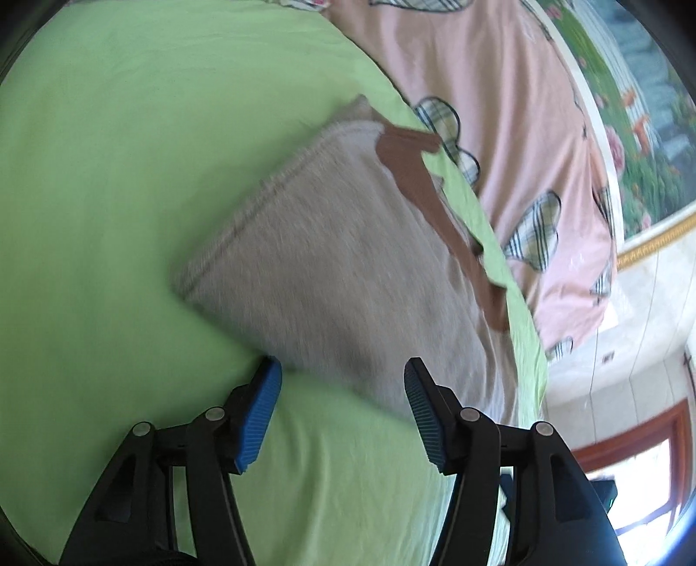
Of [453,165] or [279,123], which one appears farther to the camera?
[453,165]

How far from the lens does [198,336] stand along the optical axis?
0.096 m

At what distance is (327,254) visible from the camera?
0.133 meters

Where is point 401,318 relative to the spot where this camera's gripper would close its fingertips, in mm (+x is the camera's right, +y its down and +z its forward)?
(36, -19, 30)

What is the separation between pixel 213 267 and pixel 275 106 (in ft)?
0.491

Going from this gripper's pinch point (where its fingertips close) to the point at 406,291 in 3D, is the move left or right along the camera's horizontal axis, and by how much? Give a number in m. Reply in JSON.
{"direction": "right", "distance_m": 0.042}

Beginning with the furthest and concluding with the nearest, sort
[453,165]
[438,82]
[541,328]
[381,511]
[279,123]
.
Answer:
[541,328]
[453,165]
[438,82]
[279,123]
[381,511]

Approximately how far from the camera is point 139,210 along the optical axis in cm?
8.7

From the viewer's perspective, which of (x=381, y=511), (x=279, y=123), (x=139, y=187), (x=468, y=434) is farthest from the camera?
(x=279, y=123)

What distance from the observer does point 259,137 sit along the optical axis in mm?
150

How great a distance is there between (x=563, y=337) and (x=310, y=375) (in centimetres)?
98.3

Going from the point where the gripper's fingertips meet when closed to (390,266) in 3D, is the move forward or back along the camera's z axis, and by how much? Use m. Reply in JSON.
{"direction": "forward", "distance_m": 0.035}

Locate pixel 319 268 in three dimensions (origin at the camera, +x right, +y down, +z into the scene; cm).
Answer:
(-1.1, -1.2, 12.8)

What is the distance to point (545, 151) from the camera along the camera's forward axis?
1.141ft

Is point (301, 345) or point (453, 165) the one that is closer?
point (301, 345)

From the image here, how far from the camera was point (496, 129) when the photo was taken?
355 mm

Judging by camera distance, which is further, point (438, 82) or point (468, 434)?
point (438, 82)

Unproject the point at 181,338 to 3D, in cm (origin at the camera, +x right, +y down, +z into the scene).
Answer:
(-6.3, 1.7, 9.0)

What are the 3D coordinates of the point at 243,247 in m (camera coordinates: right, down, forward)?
(-0.042, -0.020, 0.107)

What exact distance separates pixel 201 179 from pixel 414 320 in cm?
15.1

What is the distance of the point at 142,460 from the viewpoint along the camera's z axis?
0.160ft

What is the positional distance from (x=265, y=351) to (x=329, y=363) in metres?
0.031

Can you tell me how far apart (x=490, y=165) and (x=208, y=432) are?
0.554 metres

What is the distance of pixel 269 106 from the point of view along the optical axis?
0.530 ft

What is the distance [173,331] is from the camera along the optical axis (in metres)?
0.089

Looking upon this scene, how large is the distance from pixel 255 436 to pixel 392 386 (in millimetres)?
92

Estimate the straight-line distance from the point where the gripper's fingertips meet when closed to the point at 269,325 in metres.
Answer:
0.043
